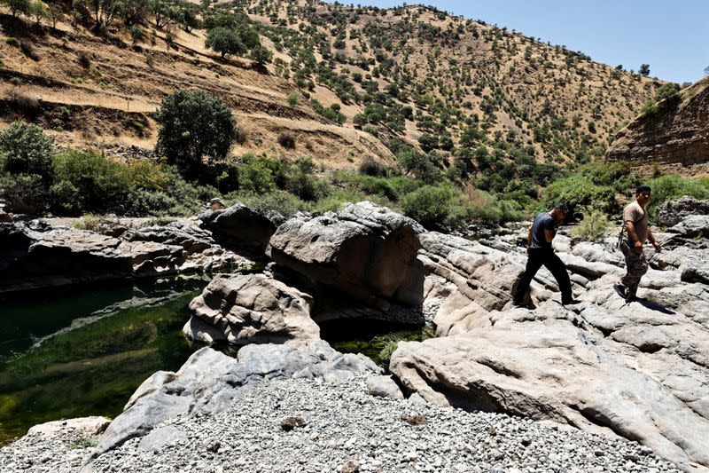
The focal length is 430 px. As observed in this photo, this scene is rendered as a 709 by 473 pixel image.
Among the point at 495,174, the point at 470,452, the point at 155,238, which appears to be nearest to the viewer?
the point at 470,452

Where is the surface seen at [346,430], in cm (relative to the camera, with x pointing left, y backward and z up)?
(11, -605, -275)

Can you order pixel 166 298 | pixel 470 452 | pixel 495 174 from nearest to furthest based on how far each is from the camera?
pixel 470 452
pixel 166 298
pixel 495 174

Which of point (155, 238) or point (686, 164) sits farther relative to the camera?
point (686, 164)

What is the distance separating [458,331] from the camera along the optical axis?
12.5m

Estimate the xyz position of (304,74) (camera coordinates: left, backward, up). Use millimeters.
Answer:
(7820, -66750, 25191)

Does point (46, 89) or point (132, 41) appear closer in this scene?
point (46, 89)

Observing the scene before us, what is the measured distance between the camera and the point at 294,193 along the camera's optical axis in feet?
118

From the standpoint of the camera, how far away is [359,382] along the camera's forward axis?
25.6 ft

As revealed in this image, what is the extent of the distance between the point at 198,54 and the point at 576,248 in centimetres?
4934

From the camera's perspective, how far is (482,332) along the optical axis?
28.1 feet

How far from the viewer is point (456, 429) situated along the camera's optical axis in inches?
228

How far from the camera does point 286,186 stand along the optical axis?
36.4 metres

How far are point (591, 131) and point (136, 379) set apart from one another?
77.3m

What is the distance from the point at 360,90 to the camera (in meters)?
77.1

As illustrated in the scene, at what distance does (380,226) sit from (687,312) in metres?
8.79

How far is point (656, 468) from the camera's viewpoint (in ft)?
15.5

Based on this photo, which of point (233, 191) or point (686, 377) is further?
point (233, 191)

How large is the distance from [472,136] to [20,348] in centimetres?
6549

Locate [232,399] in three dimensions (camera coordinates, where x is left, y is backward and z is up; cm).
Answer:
(211, -741, -283)

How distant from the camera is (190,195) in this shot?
98.8 feet

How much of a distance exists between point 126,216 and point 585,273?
961 inches

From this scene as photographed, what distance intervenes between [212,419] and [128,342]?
797cm
